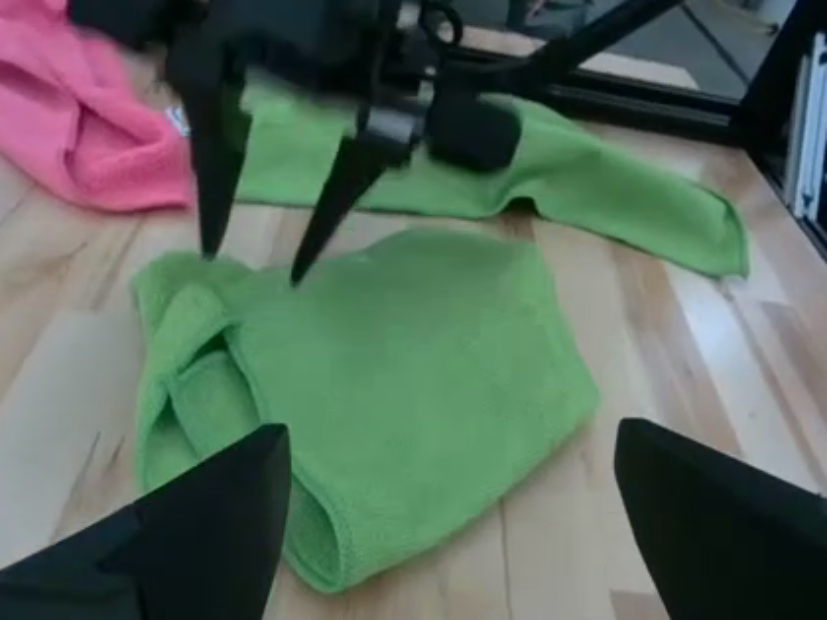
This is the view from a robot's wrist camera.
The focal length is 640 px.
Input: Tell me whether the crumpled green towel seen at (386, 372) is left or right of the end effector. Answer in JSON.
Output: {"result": "left"}
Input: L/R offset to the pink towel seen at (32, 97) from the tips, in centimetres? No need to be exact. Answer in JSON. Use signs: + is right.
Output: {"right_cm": -25}
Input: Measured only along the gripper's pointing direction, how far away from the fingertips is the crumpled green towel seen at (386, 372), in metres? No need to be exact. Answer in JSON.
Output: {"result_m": 0.18}
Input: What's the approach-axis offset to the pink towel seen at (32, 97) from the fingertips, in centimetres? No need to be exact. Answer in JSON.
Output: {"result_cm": 36}
